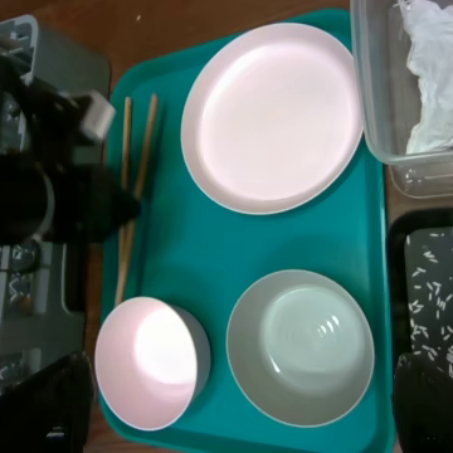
how much further forward from the gripper tips to the pink bowl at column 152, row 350
No need to be exact.

approx. 26 cm

Relative to my gripper, is the pink bowl on the left or the right?

left

